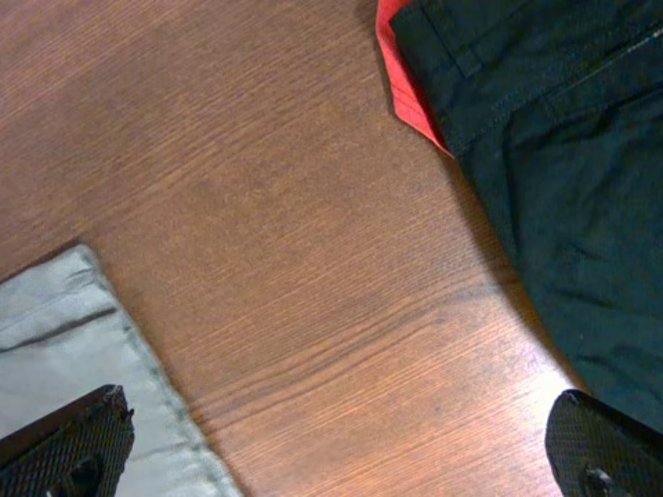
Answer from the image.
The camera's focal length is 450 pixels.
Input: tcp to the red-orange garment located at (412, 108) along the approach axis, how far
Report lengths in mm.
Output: It's 234 millimetres.
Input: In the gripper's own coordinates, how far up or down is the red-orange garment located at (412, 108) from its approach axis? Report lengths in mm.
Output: The up/down move of the end effector in its own frame that lines it up with the red-orange garment located at (412, 108) is 32 millimetres up.
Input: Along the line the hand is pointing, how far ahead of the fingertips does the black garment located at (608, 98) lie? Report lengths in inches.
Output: The black garment located at (608, 98) is 7.8 inches ahead.
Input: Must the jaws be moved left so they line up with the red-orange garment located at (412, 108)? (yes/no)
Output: no
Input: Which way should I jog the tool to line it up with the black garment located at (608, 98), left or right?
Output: Right!
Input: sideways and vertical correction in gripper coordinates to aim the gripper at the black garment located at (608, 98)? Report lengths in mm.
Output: The in-plane displacement from the gripper axis to the black garment located at (608, 98) amounts to 155 millimetres right and 42 millimetres up.
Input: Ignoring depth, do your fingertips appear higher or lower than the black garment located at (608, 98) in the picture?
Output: In the picture, the fingertips appear lower than the black garment located at (608, 98).
